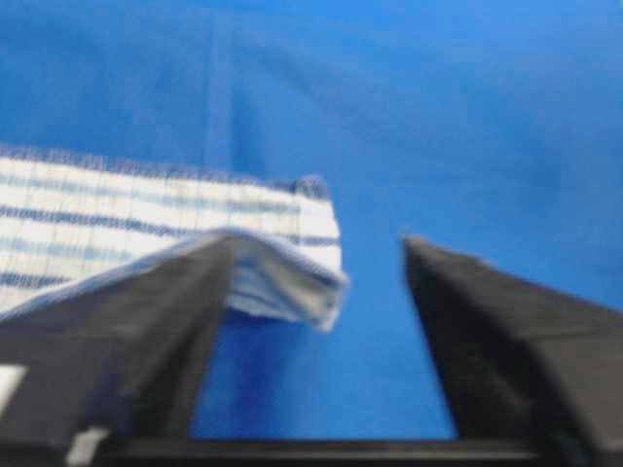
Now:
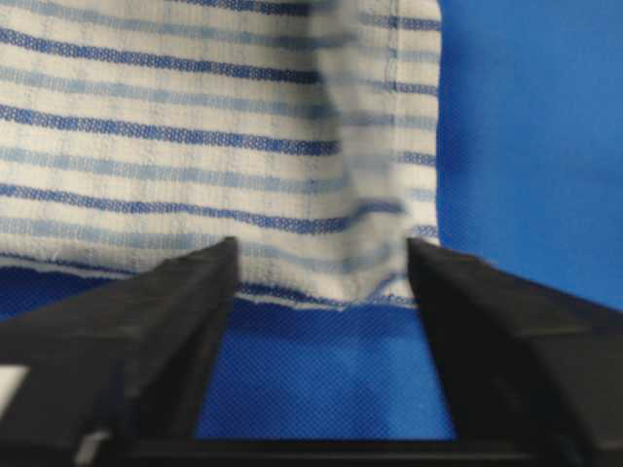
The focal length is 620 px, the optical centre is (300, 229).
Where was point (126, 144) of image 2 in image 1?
out of view
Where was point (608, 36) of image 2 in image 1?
[416, 231]
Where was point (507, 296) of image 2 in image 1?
on the gripper
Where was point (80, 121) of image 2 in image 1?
out of view
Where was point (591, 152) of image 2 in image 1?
[399, 346]
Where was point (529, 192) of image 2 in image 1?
[339, 392]
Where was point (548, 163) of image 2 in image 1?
[358, 361]
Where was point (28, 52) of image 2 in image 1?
out of view
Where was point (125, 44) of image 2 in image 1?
out of view
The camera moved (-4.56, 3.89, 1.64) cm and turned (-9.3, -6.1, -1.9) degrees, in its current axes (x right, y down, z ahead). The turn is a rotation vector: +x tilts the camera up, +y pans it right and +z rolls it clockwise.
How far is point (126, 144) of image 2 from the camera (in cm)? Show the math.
Same point in image 1: out of view, so can't triangulate
Estimated depth ~ 21.1 cm
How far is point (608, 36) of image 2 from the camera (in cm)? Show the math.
Same point in image 1: (416, 231)
Lens distortion: small
Corrected for the turn = (416, 231) rotated by (9.3, 6.1, 1.9) degrees = (490, 133)
Disparity in x = 490 - 608 = -118 px
Pixels from centre = 490 - 300 = 190 px
Depth = (focal length * move right - pixels from centre * move ahead) / disparity = (620 * (-4.56) - 190 * 1.64) / (-118) = (-2827.2 - 311.6) / (-118) = -3138.8 / (-118) = 26.6 cm
